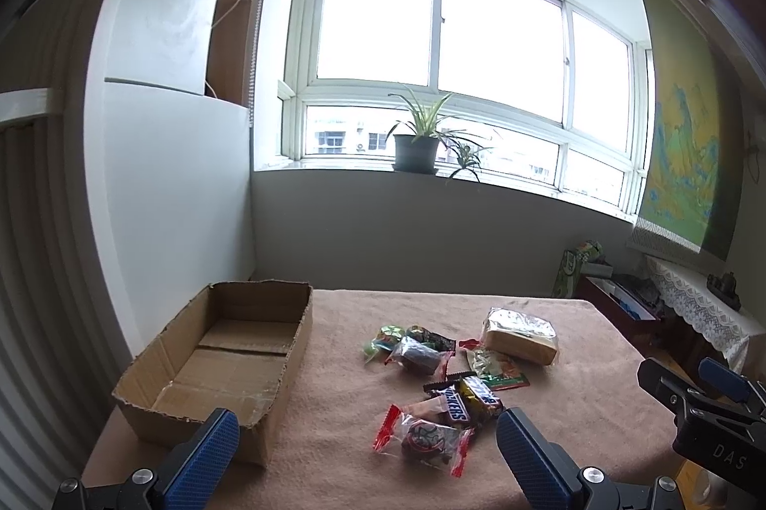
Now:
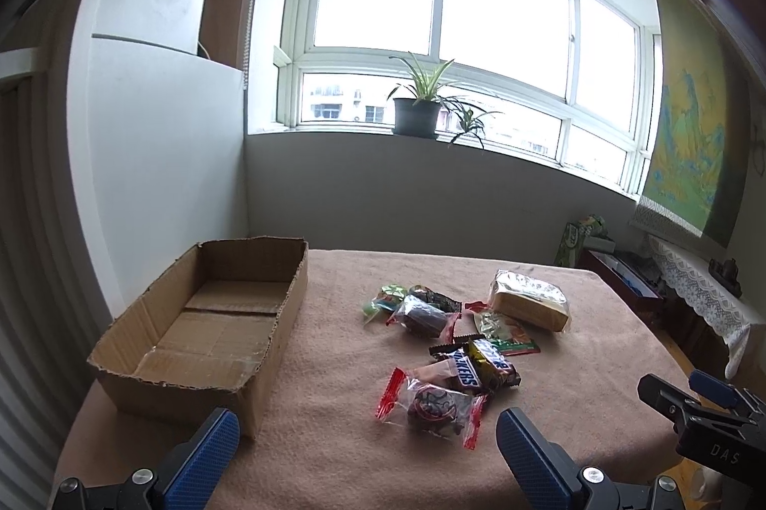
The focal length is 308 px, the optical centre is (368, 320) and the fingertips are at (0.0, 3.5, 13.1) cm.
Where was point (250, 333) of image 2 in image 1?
[260, 372]
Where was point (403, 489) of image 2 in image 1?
out of view
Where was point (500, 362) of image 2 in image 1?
[488, 398]
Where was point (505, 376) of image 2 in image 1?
[492, 410]
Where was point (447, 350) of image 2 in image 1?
[439, 388]
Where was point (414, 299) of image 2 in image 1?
[410, 340]
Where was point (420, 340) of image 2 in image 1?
[415, 378]
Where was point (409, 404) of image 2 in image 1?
[403, 437]
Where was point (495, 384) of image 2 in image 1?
[482, 418]
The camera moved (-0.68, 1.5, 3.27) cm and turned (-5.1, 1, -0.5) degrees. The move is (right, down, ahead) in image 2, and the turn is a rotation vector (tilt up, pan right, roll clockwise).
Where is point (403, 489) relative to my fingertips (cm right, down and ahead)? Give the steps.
Same point in image 1: out of view, so can't triangulate
Estimated depth: about 19.4 cm
Right of the camera: about 2.5 cm
Down from the camera: about 12.0 cm
Offset = (right, down, depth) - fingertips = (2.5, 12.0, 19.4) - (0.0, 3.5, 13.1) = (2.5, 8.5, 6.3) cm
If I closed now, would that point be between the fingertips? no
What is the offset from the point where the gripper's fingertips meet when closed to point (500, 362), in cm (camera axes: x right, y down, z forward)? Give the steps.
Same point in image 1: (488, 398)
Lens distortion: small
Corrected for the turn = (488, 398) rotated by (5.1, -1, 0.5) degrees = (479, 370)
Shift in x = 479 - 500 = -21 px
Pixels from centre = 479 - 368 = 111 px
Depth = (focal length * move right - pixels from centre * move ahead) / shift = (308 * (-0.68) - 111 * 3.27) / (-21) = (-209.44 - 362.97) / (-21) = -572.41 / (-21) = 27.3 cm
Right of the camera: about 12.5 cm
Down from the camera: about 4.0 cm
Offset = (right, down, depth) - fingertips = (12.5, 4.0, 27.3) - (0.0, 3.5, 13.1) = (12.5, 0.5, 14.2) cm
If I closed now, would that point be between the fingertips? no
